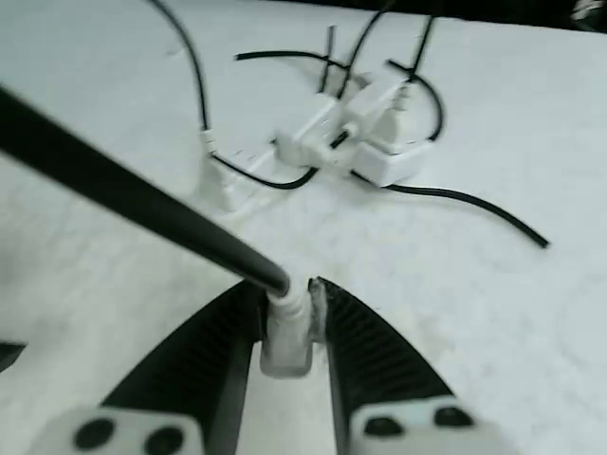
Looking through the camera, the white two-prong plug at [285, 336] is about 0.122 m away.
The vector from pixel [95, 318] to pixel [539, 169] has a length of 0.296 m.
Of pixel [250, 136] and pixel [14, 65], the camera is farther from pixel [14, 65].
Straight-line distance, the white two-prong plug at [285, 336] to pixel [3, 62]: 0.523 m.
